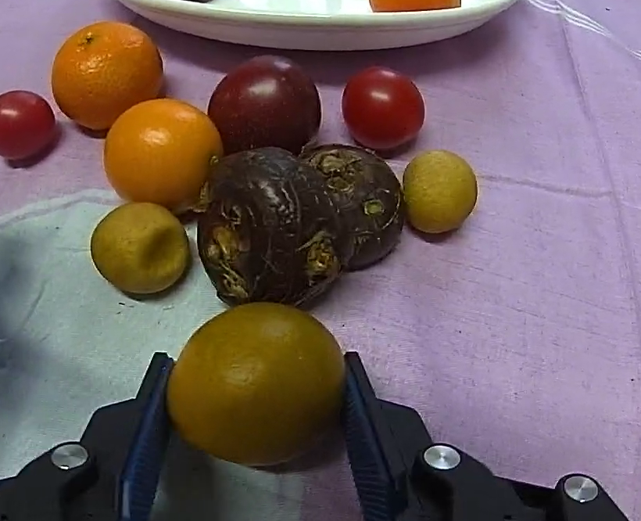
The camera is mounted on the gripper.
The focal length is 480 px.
[request] what depth is point x=623, y=277 at
In cm, please. Digits only.
[reply] 15.3
[request] Guess how far the dull yellow-brown fruit at x=256, y=385 is from the lens. In cm, please. Digits only.
[reply] 9.5
[request] how far away is point x=72, y=62 from the camera in this shot
In cm, please. Digits only.
[reply] 15.1
[request] Which is closer to where the photo was taken from, point x=163, y=195 or point x=508, y=162?
[reply] point x=163, y=195
